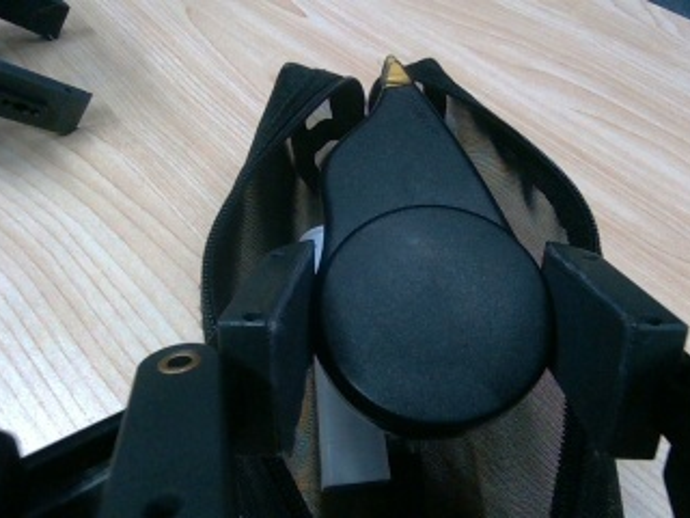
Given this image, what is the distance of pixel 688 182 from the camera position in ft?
0.725

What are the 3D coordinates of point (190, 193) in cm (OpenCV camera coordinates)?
(-7.0, -3.0, 22.0)

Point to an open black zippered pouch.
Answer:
(249, 195)

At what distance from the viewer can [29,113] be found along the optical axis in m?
0.220

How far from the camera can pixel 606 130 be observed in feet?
0.794

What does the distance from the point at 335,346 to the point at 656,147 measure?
0.234 metres

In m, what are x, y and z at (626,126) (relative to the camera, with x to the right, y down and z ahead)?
(0.154, -0.072, 0.243)

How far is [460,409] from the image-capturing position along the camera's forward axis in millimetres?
81

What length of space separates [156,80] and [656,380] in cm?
27.5

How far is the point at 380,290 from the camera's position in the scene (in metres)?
0.089

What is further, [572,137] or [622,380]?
[572,137]

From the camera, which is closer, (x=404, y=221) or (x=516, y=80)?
(x=404, y=221)

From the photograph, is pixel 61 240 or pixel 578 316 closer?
pixel 578 316

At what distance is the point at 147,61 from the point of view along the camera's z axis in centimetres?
27.6

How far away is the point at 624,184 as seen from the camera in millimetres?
221

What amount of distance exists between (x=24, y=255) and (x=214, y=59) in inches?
5.79

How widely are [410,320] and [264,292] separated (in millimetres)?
27

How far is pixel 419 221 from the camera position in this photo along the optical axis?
0.094 m
